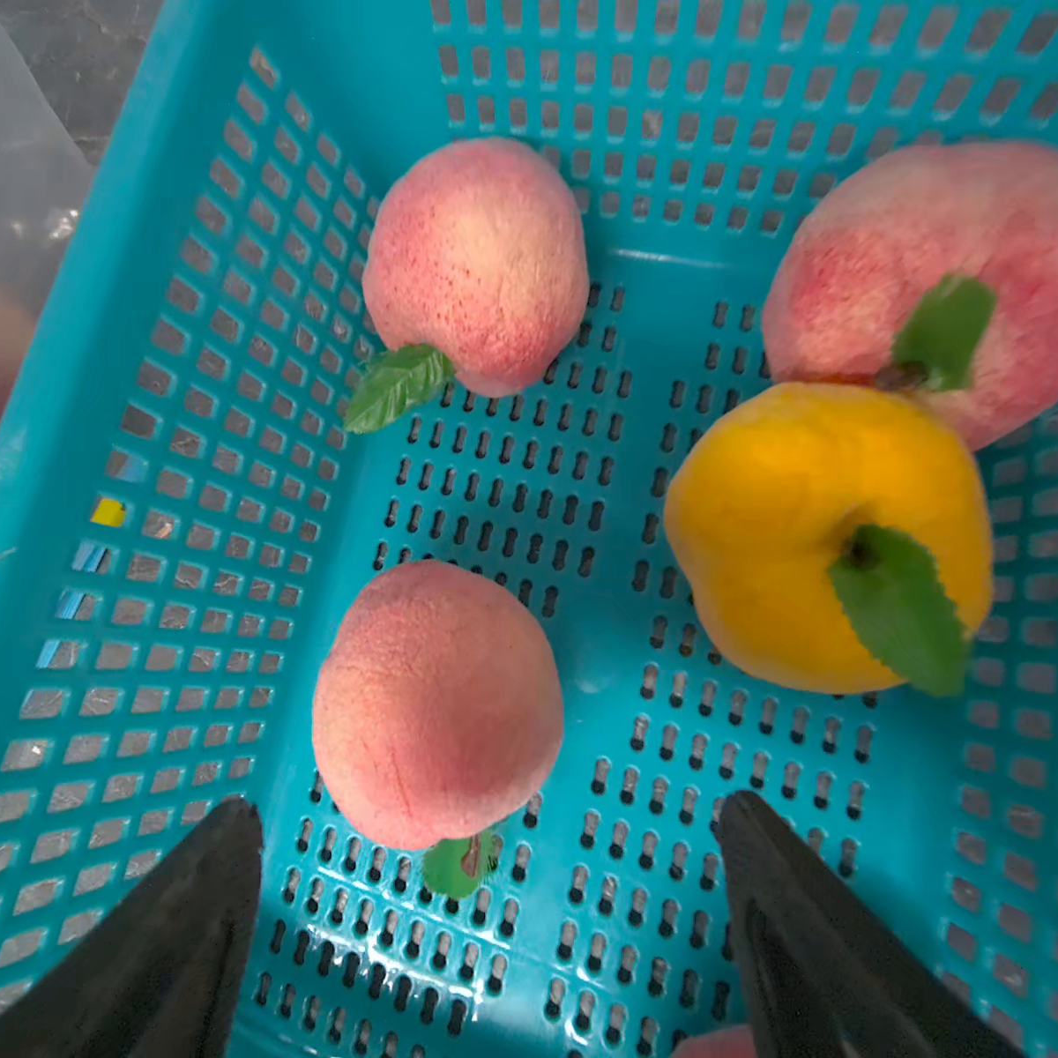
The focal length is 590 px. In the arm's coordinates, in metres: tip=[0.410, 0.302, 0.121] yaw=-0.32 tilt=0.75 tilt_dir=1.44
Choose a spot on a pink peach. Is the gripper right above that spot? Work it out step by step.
Pink peach: at (435, 706)
Going straight down, the gripper lands at: (530, 792)
Gap right in the image: about -0.020 m
Gap up in the image: about 0.020 m
Image right, in the arm's axes = (cos(yaw), sin(yaw)) = (cos(-0.32), sin(-0.32)) = (0.949, -0.315)
Image up, in the arm's axes = (-sin(yaw), cos(yaw)) = (0.315, 0.949)
Move = gap right * image right + gap up * image up = -0.020 * (0.949, -0.315) + 0.020 * (0.315, 0.949) = (-0.013, 0.025) m
Goal = tip + move = (0.410, 0.302) + (-0.013, 0.025) = (0.397, 0.327) m
Length of the move = sqrt((-0.013)^2 + 0.025^2) = 0.028 m
Lined up (within 0.02 m)? 0.028 >= 0.02, so no
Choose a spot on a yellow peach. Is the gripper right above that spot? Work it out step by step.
Yellow peach: at (780, 514)
Going straight down, the gripper lands at: (530, 792)
Gap right in the image: about 0.061 m
Gap up in the image: about 0.060 m
Image right, in the arm's axes = (cos(yaw), sin(yaw)) = (cos(-0.32), sin(-0.32)) = (0.949, -0.315)
Image up, in the arm's axes = (-sin(yaw), cos(yaw)) = (0.315, 0.949)
Move = gap right * image right + gap up * image up = 0.061 * (0.949, -0.315) + 0.060 * (0.315, 0.949) = (0.077, 0.038) m
Goal = tip + move = (0.410, 0.302) + (0.077, 0.038) = (0.487, 0.340) m
Length of the move = sqrt(0.077^2 + 0.038^2) = 0.086 m
Lined up (within 0.02 m)? 0.086 >= 0.02, so no
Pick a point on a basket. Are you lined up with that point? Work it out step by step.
Basket: at (204, 276)
Going straight down, the gripper lands at: (530, 792)
Gap right in the image: about -0.079 m
Gap up in the image: about 0.118 m
Image right, in the arm's axes = (cos(yaw), sin(yaw)) = (cos(-0.32), sin(-0.32)) = (0.949, -0.315)
Image up, in the arm's axes = (-sin(yaw), cos(yaw)) = (0.315, 0.949)
Move = gap right * image right + gap up * image up = -0.079 * (0.949, -0.315) + 0.118 * (0.315, 0.949) = (-0.038, 0.137) m
Goal = tip + move = (0.410, 0.302) + (-0.038, 0.137) = (0.372, 0.439) m
Length of the move = sqrt((-0.038)^2 + 0.137^2) = 0.142 m
Lined up (within 0.02 m)? 0.142 >= 0.02, so no
